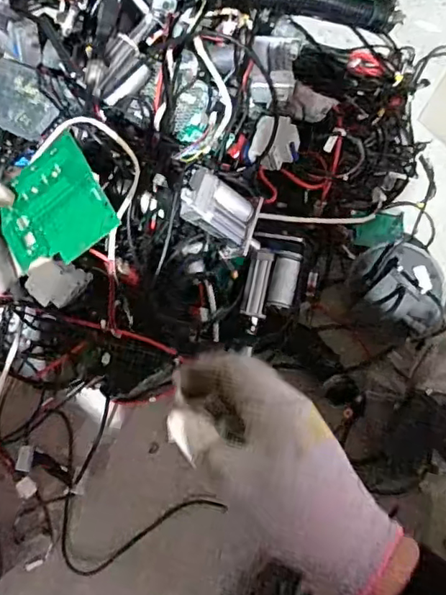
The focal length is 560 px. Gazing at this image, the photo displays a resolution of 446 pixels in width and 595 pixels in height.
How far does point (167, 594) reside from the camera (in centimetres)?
83.9

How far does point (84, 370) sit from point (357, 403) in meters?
0.409

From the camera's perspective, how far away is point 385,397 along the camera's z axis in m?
0.834

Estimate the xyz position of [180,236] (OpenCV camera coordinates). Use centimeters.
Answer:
(-6.0, -8.9, 77.7)

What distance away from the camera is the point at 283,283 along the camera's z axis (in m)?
0.817

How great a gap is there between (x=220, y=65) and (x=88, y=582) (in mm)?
774

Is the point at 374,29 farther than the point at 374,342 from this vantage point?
Yes

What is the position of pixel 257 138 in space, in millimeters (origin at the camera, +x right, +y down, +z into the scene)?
(52, -244, 828)

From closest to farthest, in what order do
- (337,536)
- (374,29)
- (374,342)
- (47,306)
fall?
1. (337,536)
2. (47,306)
3. (374,342)
4. (374,29)

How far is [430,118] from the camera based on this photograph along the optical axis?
99.7cm

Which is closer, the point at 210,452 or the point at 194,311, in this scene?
the point at 210,452

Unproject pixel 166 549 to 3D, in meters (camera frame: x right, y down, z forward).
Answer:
(-0.085, 0.368, 0.848)

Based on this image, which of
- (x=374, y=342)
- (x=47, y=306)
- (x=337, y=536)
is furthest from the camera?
(x=374, y=342)

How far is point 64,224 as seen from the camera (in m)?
0.462

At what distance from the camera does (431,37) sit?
0.984 meters

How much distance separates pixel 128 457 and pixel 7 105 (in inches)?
22.88

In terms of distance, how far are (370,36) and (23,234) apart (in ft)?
2.642

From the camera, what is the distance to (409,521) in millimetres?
792

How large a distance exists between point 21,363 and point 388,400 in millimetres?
543

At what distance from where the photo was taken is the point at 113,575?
32.74 inches

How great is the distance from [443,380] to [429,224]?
10.27 inches

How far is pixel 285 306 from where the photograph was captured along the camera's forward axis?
81.7cm
